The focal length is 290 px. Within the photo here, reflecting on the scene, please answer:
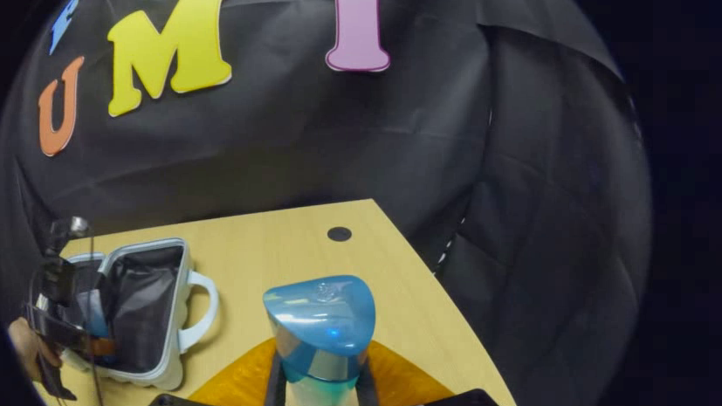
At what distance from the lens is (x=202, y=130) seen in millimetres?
533

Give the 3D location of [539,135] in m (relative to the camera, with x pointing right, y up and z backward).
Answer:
(0.529, 0.228, -0.653)

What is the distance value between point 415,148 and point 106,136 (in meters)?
0.84

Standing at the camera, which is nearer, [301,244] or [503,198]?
[301,244]

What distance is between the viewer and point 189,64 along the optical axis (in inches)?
17.64

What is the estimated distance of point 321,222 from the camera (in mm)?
653

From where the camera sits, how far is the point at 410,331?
390 millimetres

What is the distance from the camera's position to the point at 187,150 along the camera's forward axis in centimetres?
54.3

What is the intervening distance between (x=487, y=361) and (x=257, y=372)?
0.41 metres

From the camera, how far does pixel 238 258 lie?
512 mm

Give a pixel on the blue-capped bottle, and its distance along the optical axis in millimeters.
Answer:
(318, 339), 77 millimeters

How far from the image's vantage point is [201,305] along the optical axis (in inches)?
15.17

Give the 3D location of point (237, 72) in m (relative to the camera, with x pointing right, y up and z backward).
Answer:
(-0.254, 0.331, -0.494)

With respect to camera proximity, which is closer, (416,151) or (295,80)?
(295,80)

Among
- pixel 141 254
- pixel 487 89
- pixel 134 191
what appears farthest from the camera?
pixel 487 89

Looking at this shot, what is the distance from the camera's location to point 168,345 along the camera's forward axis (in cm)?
24.4

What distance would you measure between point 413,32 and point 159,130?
0.69 meters

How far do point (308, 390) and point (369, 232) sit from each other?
1.751 ft
